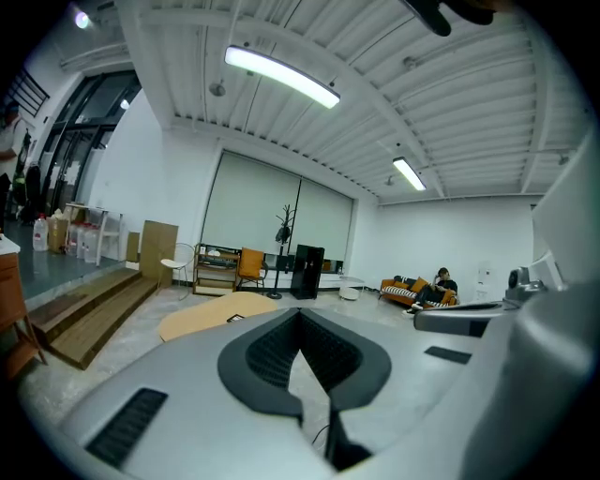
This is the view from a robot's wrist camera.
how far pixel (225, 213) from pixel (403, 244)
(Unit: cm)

Around 452.0 centimetres

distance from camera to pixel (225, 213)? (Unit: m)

Around 2.482 metres

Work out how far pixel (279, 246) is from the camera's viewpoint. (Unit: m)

Around 3.024 metres

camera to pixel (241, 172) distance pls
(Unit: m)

Around 2.570 metres

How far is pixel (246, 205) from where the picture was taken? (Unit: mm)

Around 2656 millimetres

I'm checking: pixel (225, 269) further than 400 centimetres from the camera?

Nope

